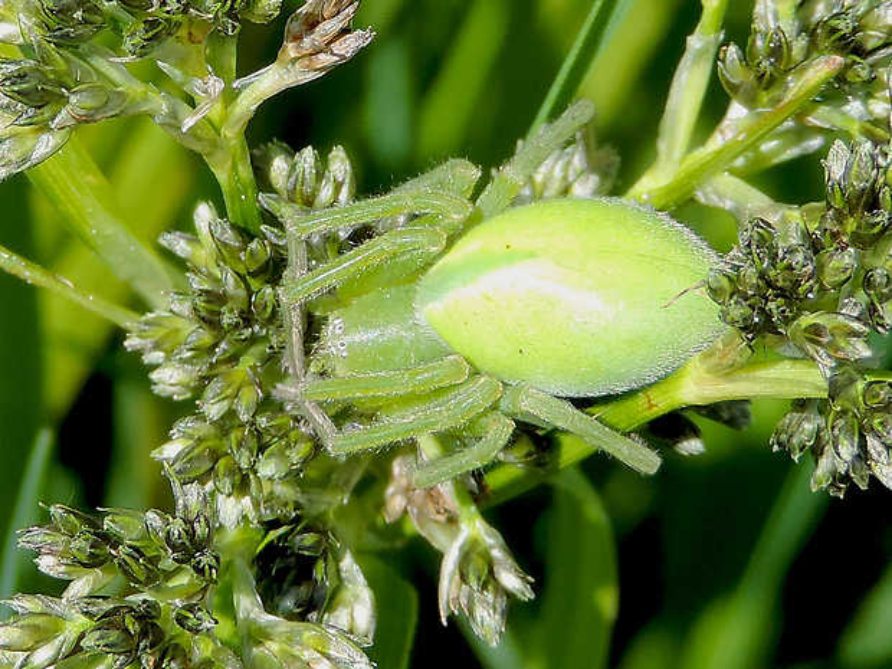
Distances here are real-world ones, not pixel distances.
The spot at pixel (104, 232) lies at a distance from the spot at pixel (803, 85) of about 1 inch.
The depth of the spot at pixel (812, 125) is 2 inches.
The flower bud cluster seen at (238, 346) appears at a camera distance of 2 inches.
